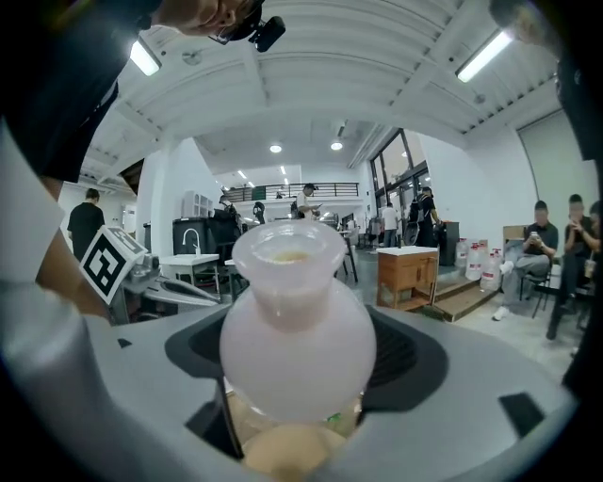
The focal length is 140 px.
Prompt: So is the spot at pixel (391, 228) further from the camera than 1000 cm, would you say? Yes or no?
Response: no

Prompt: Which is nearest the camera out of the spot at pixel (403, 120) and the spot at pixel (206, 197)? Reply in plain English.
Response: It's the spot at pixel (403, 120).

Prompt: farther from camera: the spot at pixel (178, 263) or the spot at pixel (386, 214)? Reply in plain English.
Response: It would be the spot at pixel (386, 214).

